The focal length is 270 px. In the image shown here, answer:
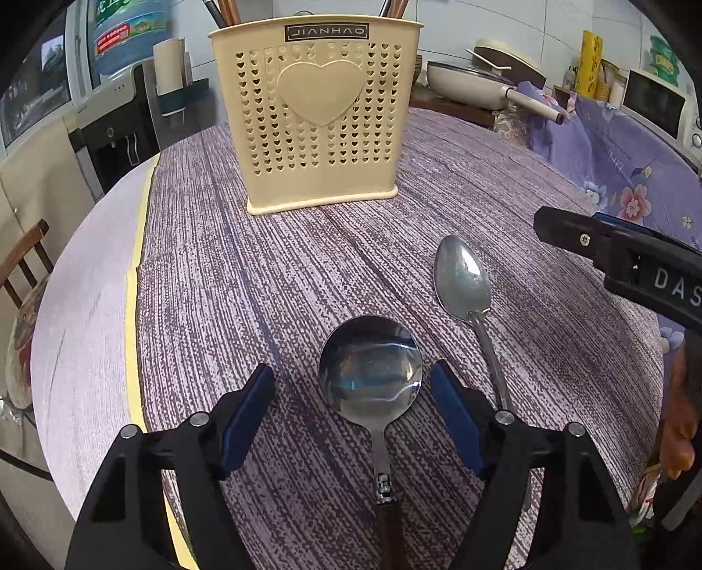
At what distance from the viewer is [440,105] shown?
58.2cm

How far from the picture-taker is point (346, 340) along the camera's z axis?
0.364ft

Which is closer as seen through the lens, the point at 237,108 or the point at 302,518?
the point at 302,518

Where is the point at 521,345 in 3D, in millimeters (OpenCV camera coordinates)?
(98, 30, 132)

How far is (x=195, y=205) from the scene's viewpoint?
22.1 cm

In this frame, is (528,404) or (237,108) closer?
(528,404)

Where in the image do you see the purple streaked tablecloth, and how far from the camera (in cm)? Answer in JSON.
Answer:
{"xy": [272, 272], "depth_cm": 16.5}

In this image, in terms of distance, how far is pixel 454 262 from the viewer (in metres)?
0.145

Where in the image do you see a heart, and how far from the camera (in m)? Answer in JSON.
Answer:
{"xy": [316, 114], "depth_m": 0.151}

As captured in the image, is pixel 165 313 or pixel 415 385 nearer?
pixel 415 385

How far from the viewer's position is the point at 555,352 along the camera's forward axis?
0.418ft

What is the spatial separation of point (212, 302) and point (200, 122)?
36.30 inches

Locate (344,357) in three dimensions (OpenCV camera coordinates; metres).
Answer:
(-0.003, 0.026, 0.107)

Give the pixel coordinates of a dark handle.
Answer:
(390, 532)

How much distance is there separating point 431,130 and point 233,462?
1.555ft

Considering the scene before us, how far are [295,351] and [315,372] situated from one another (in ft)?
0.050

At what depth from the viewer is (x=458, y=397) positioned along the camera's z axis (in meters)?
0.084

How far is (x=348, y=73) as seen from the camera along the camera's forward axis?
131mm

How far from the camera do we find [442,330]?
0.139m

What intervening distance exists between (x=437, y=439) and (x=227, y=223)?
0.687 feet
